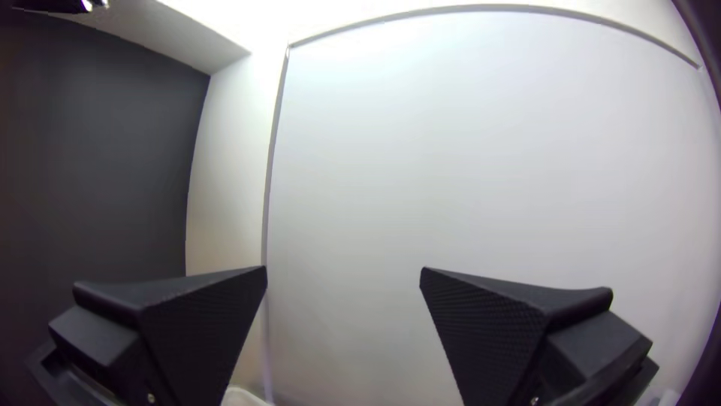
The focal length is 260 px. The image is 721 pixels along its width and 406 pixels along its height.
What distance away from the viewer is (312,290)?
749mm

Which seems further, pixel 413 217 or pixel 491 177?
pixel 413 217

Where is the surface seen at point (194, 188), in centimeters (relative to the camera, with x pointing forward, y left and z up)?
(106.9, 68.8, 9.2)

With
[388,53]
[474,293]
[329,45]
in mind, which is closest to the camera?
[474,293]

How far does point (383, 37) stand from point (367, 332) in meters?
0.886

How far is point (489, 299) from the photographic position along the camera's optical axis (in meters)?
0.061

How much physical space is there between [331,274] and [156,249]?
83.3 centimetres

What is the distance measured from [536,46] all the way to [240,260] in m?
1.181

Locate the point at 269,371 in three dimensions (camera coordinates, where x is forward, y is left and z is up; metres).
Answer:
(0.811, 0.276, -0.615)

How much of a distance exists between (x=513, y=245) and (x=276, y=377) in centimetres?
89.9

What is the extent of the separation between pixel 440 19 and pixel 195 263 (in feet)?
4.412

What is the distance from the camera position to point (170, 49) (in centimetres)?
83.3

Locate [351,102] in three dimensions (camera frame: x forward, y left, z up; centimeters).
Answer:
(72.5, -2.8, 31.2)

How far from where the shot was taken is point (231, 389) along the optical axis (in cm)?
64.9

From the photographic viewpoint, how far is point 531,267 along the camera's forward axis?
0.486 metres

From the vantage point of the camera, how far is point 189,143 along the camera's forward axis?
107.8cm

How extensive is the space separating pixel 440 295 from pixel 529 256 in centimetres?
57.6

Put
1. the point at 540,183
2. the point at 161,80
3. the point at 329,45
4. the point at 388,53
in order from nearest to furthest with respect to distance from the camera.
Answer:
1. the point at 540,183
2. the point at 388,53
3. the point at 329,45
4. the point at 161,80

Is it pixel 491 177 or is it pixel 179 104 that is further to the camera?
pixel 179 104

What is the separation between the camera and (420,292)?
0.611m

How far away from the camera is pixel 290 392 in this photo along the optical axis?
30.14 inches

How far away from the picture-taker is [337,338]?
0.702 meters
